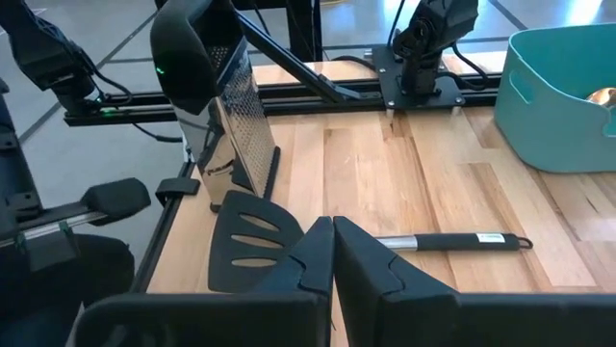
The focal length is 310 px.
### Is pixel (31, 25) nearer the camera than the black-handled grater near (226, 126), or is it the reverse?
the black-handled grater near (226, 126)

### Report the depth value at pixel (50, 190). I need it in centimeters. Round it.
165 centimeters

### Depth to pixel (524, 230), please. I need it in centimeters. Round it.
36 centimeters

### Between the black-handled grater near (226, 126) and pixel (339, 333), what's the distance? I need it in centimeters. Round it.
23 centimeters

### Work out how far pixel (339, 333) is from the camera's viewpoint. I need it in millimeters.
299 millimeters

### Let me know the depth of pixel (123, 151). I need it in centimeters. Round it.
182 centimeters

